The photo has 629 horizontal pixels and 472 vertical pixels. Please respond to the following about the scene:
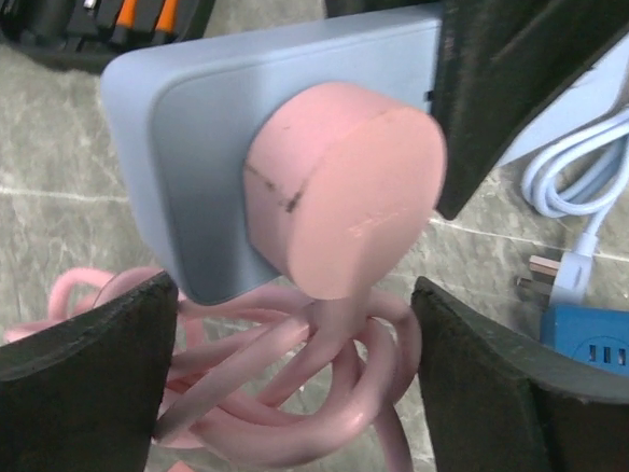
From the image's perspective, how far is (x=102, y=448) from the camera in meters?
0.095

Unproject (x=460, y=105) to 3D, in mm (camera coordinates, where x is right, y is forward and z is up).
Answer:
(31, 98, 28)

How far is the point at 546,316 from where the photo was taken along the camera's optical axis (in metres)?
0.256

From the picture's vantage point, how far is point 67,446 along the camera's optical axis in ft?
0.267

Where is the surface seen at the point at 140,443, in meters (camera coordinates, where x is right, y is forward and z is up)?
(-0.044, 0.117, -0.052)

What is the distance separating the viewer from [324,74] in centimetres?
8.1

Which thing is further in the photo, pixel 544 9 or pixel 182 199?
pixel 544 9

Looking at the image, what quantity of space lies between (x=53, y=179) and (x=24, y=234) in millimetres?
43

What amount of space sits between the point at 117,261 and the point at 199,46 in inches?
10.58

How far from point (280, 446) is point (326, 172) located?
0.078m

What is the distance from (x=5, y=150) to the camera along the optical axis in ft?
1.102

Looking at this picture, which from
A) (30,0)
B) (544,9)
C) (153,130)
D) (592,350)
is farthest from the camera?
(30,0)

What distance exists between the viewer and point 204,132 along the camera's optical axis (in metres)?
0.072

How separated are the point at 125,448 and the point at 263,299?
54 millimetres

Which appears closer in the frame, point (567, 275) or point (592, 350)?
point (592, 350)

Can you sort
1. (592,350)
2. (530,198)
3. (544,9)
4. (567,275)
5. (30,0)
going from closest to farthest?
(544,9)
(592,350)
(567,275)
(530,198)
(30,0)

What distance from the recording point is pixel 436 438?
11.8 centimetres

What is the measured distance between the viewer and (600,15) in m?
0.104

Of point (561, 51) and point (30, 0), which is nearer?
point (561, 51)

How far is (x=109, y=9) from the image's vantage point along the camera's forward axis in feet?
1.087

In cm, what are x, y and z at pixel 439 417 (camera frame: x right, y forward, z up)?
(3.1, 11.5, -4.5)

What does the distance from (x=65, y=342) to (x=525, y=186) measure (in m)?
0.294

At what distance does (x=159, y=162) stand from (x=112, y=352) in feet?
0.165
